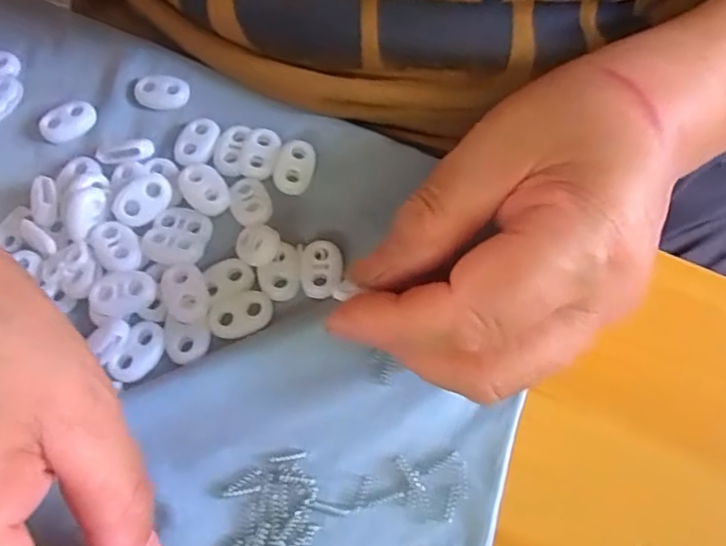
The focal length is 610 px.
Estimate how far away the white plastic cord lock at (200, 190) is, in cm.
22.9
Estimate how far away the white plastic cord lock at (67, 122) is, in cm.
24.7
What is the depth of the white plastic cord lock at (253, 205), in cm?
23.0
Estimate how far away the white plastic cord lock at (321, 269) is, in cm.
22.2
